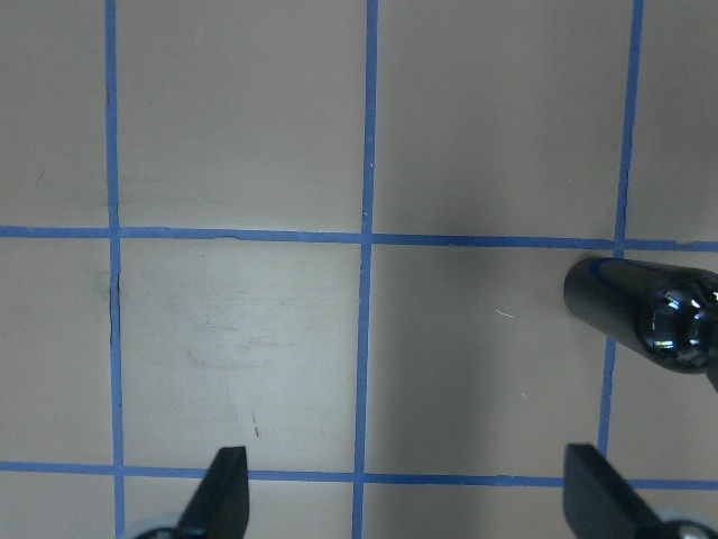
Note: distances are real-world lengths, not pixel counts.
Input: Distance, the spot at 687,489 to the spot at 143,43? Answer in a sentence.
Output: The 3D distance between the spot at 687,489 and the spot at 143,43 comes to 684mm.
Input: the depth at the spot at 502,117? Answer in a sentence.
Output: The distance between the lens and the spot at 502,117 is 484mm.
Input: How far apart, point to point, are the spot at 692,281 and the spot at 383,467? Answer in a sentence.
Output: A straight line from the spot at 692,281 to the spot at 383,467 would be 327mm long.
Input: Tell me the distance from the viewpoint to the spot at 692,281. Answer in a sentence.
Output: From the lens, the spot at 692,281 is about 342mm away.
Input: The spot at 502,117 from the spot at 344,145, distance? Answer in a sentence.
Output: distance from the spot at 502,117 to the spot at 344,145 is roughly 149mm
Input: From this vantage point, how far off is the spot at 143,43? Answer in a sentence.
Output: Along the camera's viewing axis, the spot at 143,43 is 478mm out.
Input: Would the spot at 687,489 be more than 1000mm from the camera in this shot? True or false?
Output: false
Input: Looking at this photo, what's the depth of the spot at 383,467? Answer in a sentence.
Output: The spot at 383,467 appears at a camera distance of 519mm.
